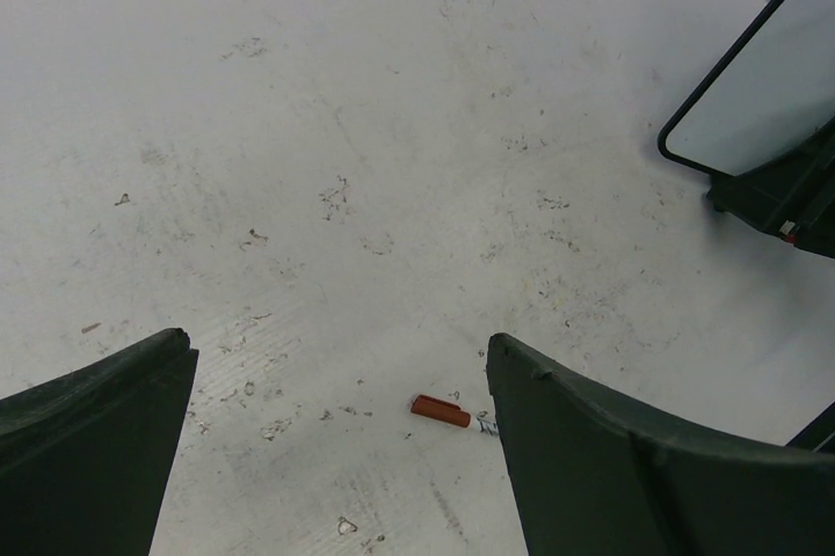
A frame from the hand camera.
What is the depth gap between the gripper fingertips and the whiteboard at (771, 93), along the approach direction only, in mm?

That'd be 272 millimeters.

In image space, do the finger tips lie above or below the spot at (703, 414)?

In the image, the finger tips are above the spot at (703, 414).

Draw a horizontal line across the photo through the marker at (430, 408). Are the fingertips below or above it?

The fingertips appear above the marker at (430, 408) in the photo.

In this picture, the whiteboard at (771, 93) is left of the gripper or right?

For the whiteboard at (771, 93), it's right.

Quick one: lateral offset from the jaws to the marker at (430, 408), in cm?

5.8 centimeters to the right.

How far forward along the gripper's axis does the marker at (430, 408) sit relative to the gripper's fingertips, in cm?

Approx. 7.4 centimeters.

